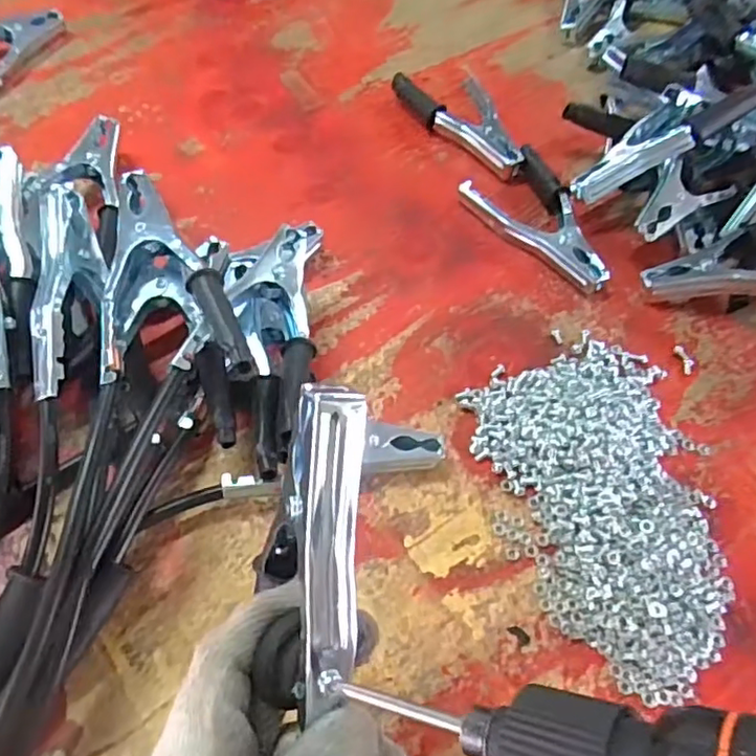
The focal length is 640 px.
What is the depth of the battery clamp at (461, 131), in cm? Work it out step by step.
Edge pixels: (395, 74), (524, 161)
Physical size ≈ 14.0 cm
Size in the image = √((524 - 395)² + (161 - 74)²) = 156 px
Distance from the camera = focal length · physical size / size in the image = 640 · 14.0 / 156 = 57.4 cm
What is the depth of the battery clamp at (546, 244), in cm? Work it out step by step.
Edge pixels: (458, 186), (608, 280)
Physical size ≈ 14.1 cm
Size in the image = √((608 - 458)² + (280 - 186)²) = 177 px
Distance from the camera = focal length · physical size / size in the image = 640 · 14.1 / 177 = 51.0 cm
